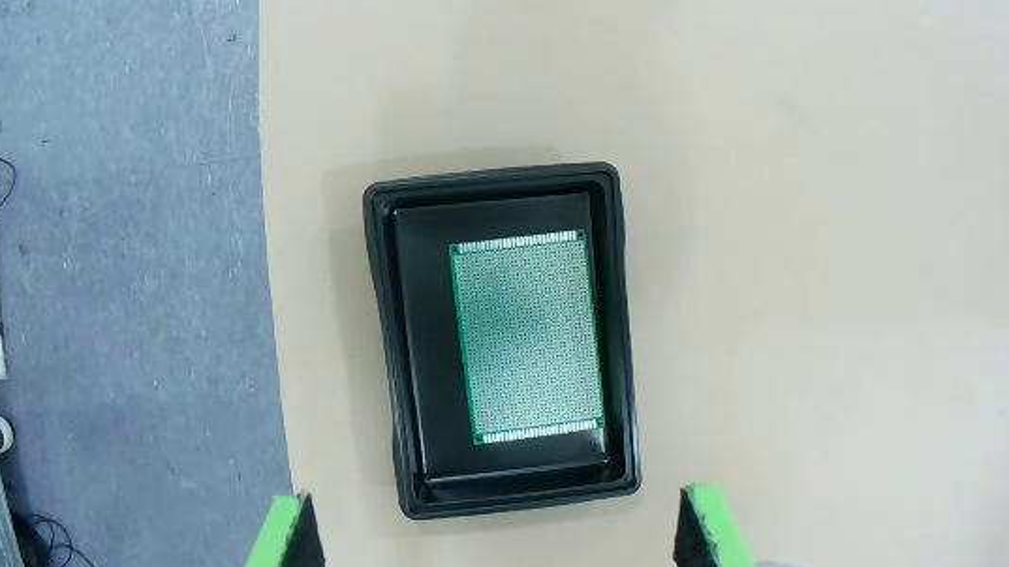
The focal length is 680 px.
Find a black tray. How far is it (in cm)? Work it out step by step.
Position in the image: (419, 220)
Opposite edges: (488, 172), (525, 508)
Size in the image = √((525 − 488)² + (508 − 172)²) = 338 px
Real size ≈ 19.0 cm
Distance from the camera = focal length × real size / size in the image = 680 × 19.0 / 338 = 38.2 cm
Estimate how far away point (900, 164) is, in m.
0.409
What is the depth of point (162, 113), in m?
1.203
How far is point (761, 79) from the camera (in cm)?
39.7
